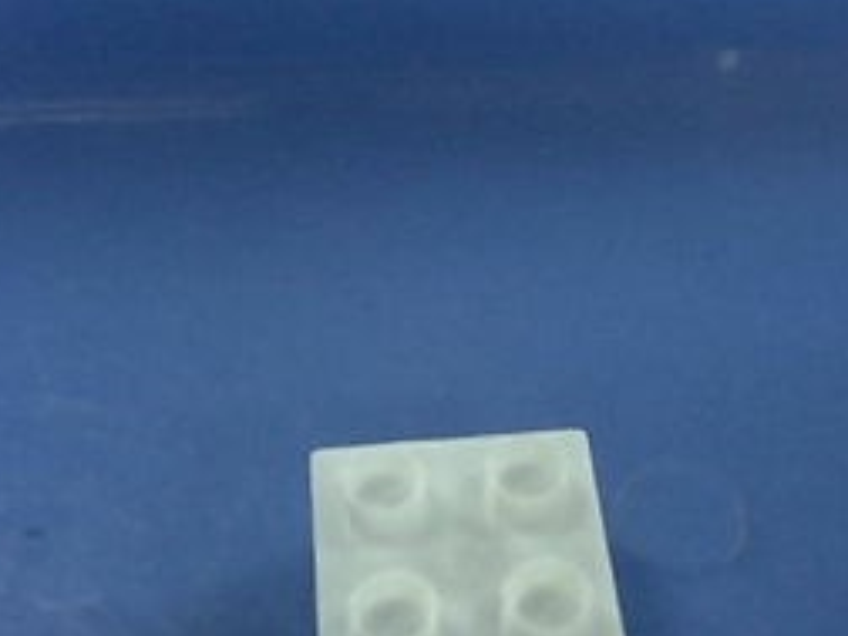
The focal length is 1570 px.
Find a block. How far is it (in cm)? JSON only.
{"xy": [455, 550], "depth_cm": 16.9}
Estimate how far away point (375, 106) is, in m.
0.246
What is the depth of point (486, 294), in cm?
21.9
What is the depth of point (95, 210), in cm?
23.1
